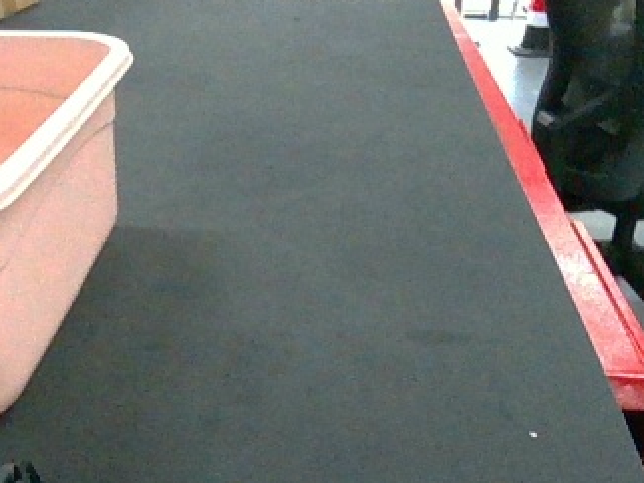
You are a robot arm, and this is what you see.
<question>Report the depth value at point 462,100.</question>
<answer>99.7 cm</answer>
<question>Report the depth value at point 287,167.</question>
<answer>79.3 cm</answer>
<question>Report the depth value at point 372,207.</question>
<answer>71.4 cm</answer>
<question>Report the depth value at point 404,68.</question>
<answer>111.9 cm</answer>
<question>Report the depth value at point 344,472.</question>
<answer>41.2 cm</answer>
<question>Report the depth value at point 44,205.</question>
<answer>43.8 cm</answer>
